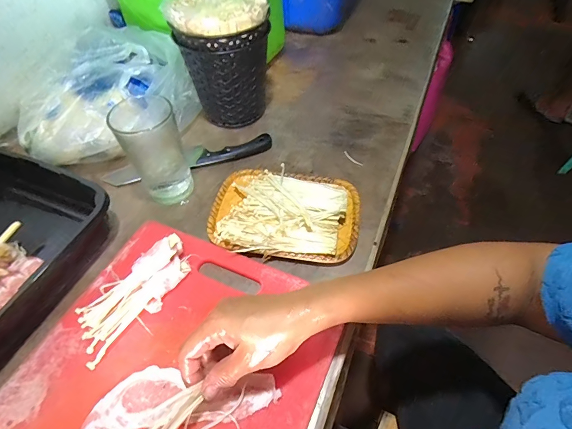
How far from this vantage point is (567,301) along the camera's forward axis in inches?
10.14

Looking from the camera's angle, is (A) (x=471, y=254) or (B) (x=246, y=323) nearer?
(B) (x=246, y=323)

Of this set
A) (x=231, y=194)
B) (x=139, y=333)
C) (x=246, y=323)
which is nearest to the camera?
(x=246, y=323)

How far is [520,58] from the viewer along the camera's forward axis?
1.074 meters

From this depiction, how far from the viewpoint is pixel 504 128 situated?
1.430 meters

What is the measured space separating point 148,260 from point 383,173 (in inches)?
12.95

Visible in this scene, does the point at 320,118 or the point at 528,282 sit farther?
the point at 320,118

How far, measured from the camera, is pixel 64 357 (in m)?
0.339

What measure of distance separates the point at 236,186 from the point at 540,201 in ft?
6.017

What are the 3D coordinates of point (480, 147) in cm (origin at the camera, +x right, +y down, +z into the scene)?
(82.4, -28.3, 146.5)

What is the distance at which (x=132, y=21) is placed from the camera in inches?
24.54

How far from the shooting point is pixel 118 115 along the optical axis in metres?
0.456

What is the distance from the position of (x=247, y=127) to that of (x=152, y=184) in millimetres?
183

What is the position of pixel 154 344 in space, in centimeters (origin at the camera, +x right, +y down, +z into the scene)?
(-13.2, 13.0, 34.5)

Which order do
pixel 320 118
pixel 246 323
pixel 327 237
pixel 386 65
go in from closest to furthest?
pixel 246 323
pixel 327 237
pixel 320 118
pixel 386 65

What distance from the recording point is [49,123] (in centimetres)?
46.7

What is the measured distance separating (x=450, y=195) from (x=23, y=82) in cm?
160.6

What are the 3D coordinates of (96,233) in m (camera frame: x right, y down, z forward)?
(-0.228, 0.023, 0.416)

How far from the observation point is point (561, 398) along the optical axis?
0.216 metres

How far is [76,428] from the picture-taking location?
0.303m

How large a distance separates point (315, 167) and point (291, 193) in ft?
0.299

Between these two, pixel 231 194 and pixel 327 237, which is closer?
pixel 327 237

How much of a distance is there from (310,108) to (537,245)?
15.23 inches
